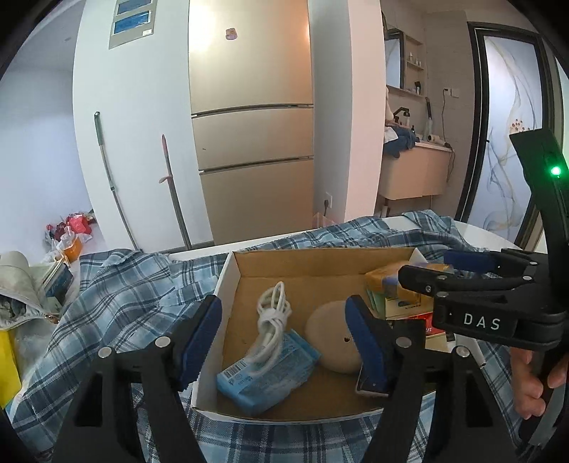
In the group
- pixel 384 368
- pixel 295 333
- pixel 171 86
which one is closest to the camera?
pixel 384 368

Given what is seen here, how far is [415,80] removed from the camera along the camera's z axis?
1.291m

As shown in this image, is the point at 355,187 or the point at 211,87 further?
the point at 355,187

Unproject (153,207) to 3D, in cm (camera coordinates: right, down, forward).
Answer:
(-90.6, -22.8, 131.2)

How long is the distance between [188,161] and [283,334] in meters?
1.360

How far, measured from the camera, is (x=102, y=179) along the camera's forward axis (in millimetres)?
1063

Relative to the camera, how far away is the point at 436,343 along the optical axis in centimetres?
13.3

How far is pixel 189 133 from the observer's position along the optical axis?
3.783 ft

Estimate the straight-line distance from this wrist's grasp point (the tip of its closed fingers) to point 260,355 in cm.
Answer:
6.5

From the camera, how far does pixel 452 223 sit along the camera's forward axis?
332 millimetres

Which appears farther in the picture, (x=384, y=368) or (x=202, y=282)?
(x=202, y=282)

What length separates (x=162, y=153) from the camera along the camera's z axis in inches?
45.50

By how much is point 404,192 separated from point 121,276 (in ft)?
5.229

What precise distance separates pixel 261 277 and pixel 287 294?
0.043 metres

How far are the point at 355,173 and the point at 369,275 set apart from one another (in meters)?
1.065

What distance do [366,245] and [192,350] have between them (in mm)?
305

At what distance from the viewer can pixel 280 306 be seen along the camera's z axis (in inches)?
7.71

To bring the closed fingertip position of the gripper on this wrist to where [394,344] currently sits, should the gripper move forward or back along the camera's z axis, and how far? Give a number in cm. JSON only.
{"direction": "back", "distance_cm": 6.1}

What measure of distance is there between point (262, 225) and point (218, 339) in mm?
905

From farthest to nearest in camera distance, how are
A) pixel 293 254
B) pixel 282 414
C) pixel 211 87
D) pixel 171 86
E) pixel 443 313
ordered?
pixel 171 86
pixel 211 87
pixel 293 254
pixel 282 414
pixel 443 313

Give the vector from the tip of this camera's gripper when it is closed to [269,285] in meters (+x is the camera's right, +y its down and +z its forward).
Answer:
(-0.017, 0.020, 0.128)

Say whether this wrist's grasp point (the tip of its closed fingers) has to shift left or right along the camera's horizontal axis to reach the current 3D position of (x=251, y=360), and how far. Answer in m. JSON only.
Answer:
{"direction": "left", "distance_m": 0.026}

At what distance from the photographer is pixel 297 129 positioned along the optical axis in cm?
87.0

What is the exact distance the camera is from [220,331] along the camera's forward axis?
18.7 cm

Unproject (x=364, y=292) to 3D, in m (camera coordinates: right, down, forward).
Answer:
(0.096, 0.062, 0.243)

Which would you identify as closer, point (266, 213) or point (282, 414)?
point (282, 414)

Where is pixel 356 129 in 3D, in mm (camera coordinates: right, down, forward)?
(389, -596, 1019)
